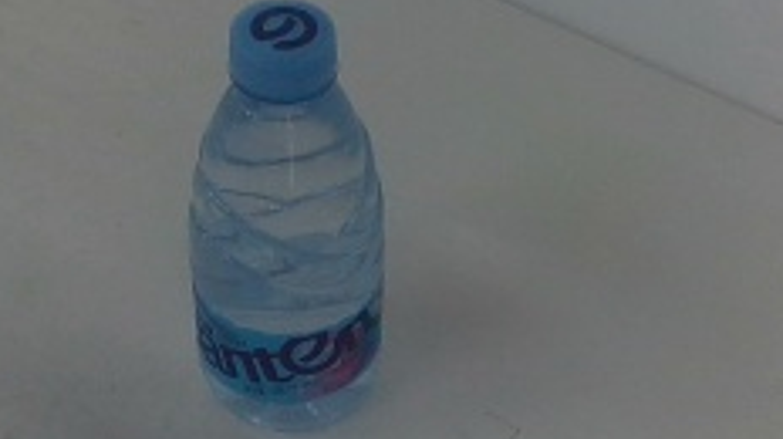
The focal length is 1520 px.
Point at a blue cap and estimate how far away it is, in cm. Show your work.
Location: (285, 48)
Endpoints: (231, 52), (335, 52)
Size in the image = 335 - 231 = 104 px
Physical size ≈ 3.0 cm
Distance from the camera = focal length · physical size / size in the image = 1520 · 3.0 / 104 = 43.8 cm
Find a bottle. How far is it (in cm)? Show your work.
Location: (285, 184)
Endpoints: (190, 216), (383, 216)
Size in the image = 383 - 190 = 193 px
Physical size ≈ 6.2 cm
Distance from the camera = focal length · physical size / size in the image = 1520 · 6.2 / 193 = 48.8 cm
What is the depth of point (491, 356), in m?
0.574
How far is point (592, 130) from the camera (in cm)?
66.8
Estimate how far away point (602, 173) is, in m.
0.649
